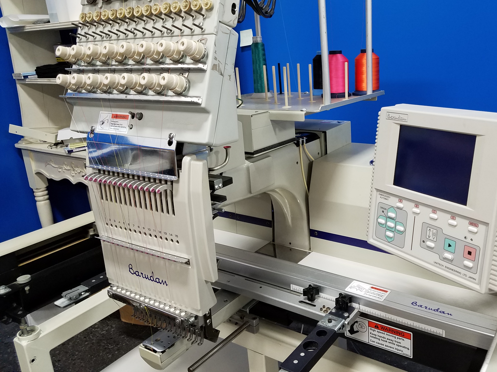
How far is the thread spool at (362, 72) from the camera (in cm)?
119.6
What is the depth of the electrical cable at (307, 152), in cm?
100.0
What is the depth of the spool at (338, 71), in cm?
116.5
